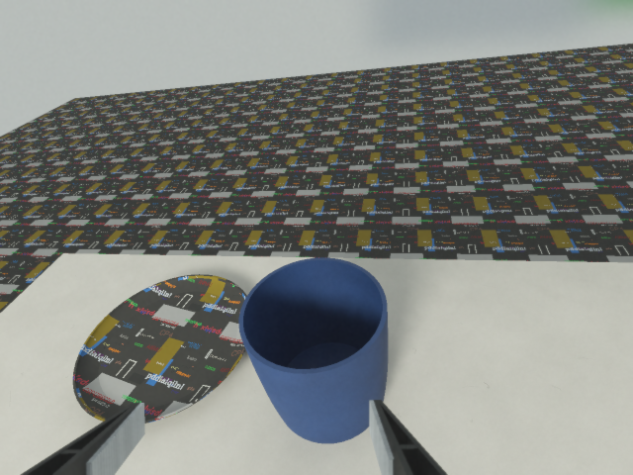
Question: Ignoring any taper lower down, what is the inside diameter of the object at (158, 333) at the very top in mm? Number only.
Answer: 167

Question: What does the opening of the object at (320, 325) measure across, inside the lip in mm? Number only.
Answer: 94

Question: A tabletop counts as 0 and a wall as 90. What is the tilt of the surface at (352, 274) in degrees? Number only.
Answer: 90

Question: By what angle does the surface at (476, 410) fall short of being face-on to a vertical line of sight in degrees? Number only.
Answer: 0

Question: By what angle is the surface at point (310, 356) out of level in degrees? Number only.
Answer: 0

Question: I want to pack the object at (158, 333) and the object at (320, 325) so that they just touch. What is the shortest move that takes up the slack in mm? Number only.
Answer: 35

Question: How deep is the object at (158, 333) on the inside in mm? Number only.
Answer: 9

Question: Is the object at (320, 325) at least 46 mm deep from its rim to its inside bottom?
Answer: Yes.

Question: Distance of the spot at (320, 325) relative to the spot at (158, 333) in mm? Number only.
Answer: 171

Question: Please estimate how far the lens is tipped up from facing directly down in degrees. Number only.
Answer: 53

